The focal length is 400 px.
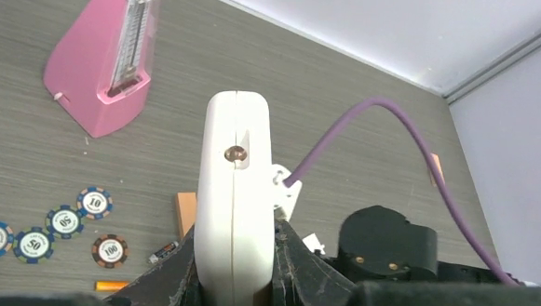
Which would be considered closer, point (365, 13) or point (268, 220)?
point (268, 220)

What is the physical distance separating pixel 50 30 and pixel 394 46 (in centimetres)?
73.1

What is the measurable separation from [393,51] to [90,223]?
79.5 centimetres

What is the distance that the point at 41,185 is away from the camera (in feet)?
1.449

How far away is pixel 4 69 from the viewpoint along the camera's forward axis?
19.05 inches

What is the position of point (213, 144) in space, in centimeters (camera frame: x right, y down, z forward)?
(-1.4, -0.2, 9.7)

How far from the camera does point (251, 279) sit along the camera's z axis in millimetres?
88

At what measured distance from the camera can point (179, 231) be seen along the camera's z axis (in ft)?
1.663

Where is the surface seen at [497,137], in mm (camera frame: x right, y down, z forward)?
(547, -37, 996)

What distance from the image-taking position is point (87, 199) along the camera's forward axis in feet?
1.513

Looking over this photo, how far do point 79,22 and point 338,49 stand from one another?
24.46 inches

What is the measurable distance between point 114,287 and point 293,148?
37.5cm

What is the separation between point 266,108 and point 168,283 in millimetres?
51

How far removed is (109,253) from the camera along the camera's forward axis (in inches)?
17.47

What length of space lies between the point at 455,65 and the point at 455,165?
259 mm

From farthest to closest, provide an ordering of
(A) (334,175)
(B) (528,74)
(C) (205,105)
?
(B) (528,74), (A) (334,175), (C) (205,105)

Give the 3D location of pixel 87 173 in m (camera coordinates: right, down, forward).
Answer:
(-0.224, 0.025, 0.478)

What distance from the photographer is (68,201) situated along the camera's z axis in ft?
1.475

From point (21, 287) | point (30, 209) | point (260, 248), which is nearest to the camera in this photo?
point (260, 248)

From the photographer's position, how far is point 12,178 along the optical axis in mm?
428

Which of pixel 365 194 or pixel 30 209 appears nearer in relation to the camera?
pixel 30 209

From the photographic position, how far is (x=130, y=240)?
467mm

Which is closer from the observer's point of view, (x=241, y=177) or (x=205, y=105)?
(x=241, y=177)
